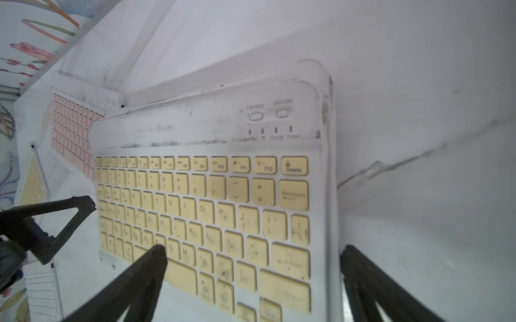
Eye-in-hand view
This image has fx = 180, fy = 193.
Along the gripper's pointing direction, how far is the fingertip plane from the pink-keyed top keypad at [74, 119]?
22.6 centimeters.
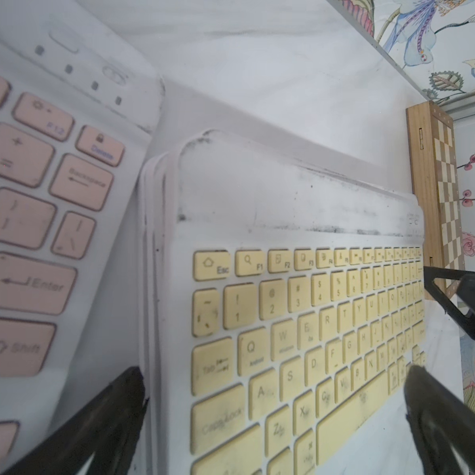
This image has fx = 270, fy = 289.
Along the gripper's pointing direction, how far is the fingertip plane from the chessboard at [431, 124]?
29.4 centimeters.
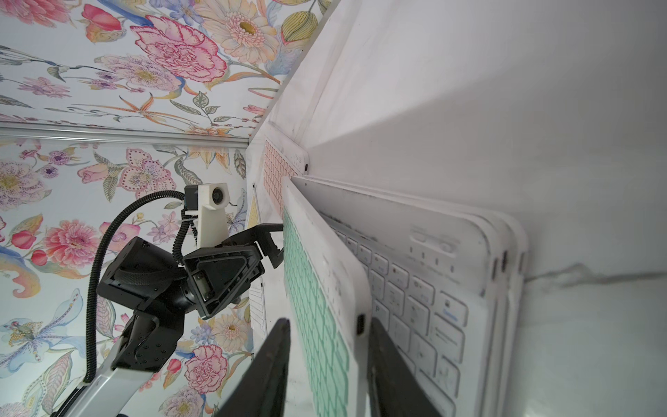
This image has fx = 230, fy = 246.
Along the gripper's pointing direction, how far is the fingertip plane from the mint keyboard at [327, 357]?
0.8 centimeters.
